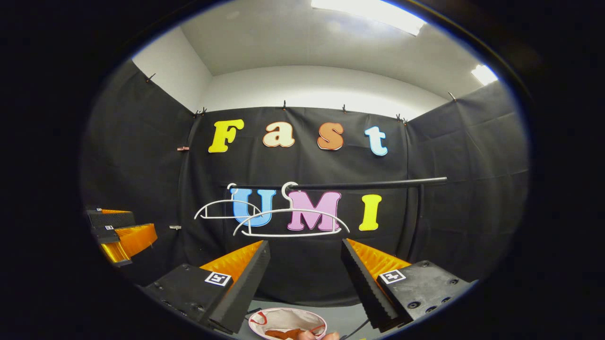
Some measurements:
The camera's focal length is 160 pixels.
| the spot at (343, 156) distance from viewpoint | 107 centimetres |
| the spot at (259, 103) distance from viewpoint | 169 centimetres |
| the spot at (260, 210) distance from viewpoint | 93 centimetres |
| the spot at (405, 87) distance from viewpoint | 180 centimetres |
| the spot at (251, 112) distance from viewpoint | 112 centimetres |
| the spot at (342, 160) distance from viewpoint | 105 centimetres |
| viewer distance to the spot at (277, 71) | 187 centimetres |
